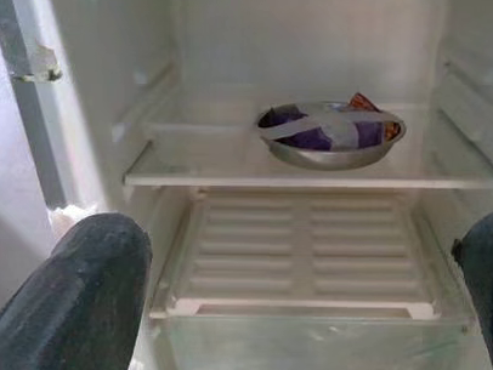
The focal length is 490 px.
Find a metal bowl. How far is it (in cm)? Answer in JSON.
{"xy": [330, 131], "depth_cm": 51.2}
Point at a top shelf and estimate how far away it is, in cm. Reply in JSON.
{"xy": [210, 166], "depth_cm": 51.2}
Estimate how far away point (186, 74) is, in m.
0.688
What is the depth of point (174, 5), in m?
0.637
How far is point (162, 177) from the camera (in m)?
0.499
